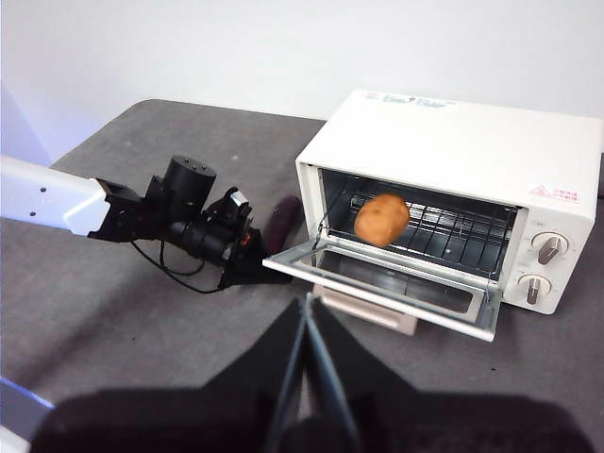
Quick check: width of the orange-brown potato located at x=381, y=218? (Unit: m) 0.067 meters
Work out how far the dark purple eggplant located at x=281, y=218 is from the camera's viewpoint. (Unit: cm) 74.5 centimeters
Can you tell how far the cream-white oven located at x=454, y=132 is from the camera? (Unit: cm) 58.6 centimeters
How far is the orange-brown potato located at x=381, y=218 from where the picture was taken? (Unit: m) 0.569 meters
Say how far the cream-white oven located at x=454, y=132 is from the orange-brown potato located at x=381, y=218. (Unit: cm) 15.7 centimeters
